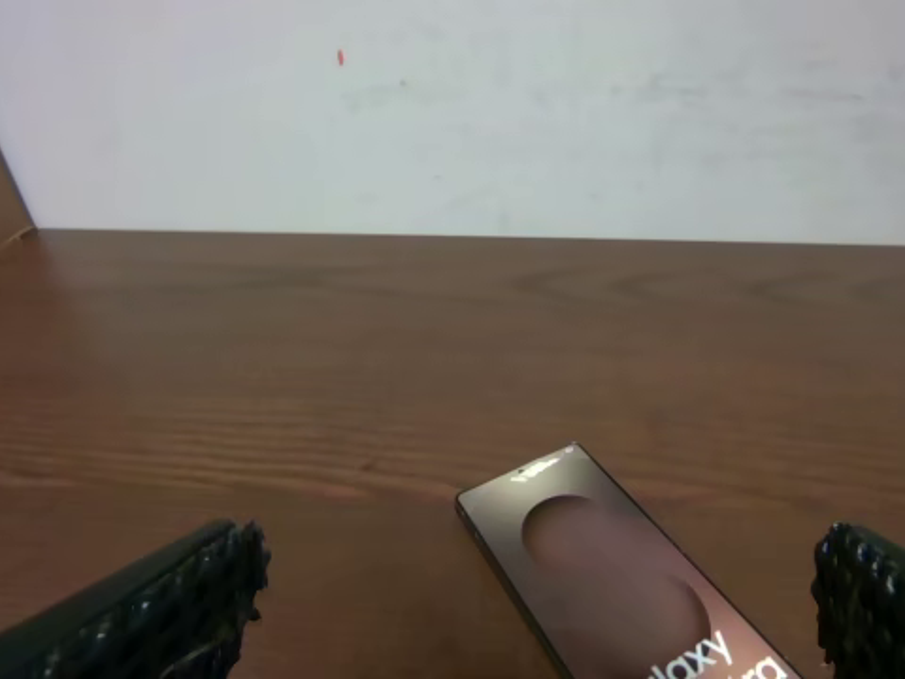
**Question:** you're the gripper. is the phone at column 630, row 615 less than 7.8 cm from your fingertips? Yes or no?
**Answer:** no

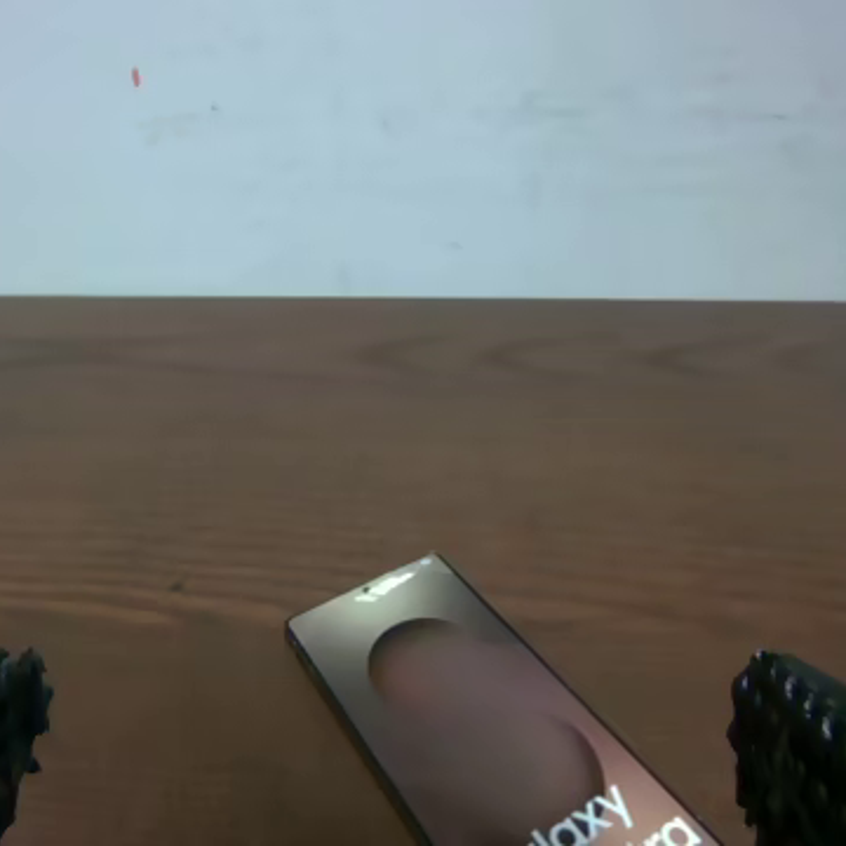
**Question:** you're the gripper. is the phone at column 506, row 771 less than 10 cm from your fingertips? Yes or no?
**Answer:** no

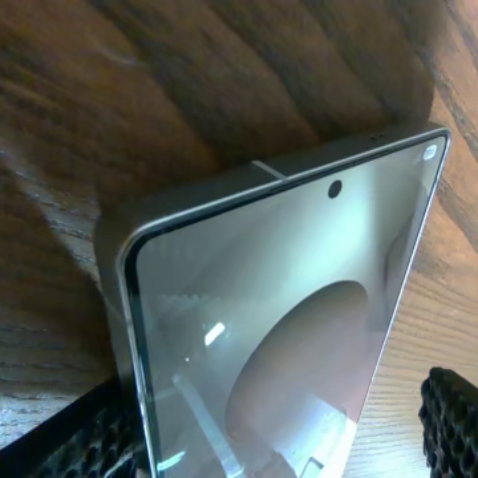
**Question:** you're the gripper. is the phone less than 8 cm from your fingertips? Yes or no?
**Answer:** yes

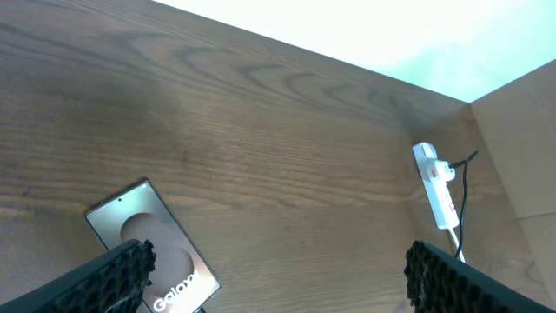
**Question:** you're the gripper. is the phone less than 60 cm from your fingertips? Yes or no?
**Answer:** yes

